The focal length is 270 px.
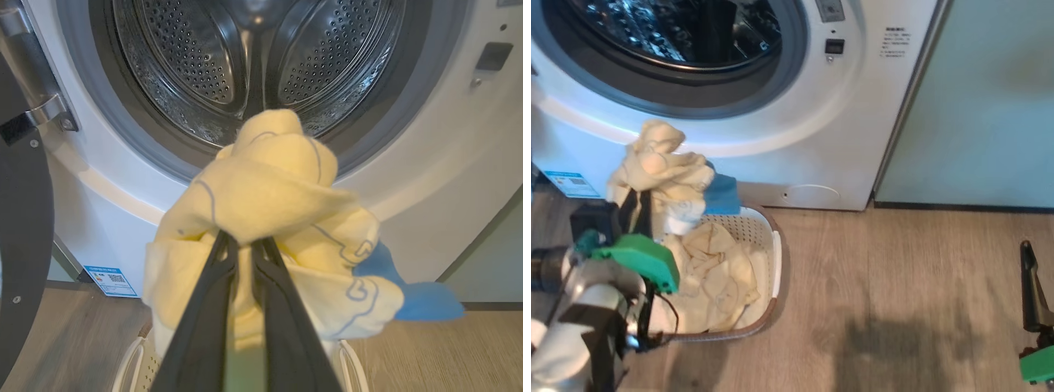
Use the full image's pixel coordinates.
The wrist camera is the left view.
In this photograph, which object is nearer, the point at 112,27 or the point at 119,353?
the point at 112,27

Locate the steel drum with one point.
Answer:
(201, 60)

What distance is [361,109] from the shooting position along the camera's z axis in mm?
280

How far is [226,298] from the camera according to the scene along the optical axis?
6.8cm

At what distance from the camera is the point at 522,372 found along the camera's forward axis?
484 mm

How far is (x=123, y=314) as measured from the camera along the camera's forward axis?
0.539m

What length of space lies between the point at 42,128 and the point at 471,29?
0.386 meters

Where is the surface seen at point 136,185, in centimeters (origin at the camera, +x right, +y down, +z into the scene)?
(-15.6, -1.3, 32.6)

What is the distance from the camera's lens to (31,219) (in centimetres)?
23.6

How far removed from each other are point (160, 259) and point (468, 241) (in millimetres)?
415

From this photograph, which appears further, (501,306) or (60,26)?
(501,306)

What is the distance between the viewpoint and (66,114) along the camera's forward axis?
0.258 metres

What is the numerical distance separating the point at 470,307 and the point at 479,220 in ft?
1.116

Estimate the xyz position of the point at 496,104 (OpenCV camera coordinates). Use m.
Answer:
(0.212, -0.082, 0.242)

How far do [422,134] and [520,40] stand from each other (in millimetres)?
100

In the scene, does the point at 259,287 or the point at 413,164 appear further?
the point at 413,164

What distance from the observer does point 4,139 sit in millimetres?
200

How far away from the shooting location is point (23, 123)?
217 mm
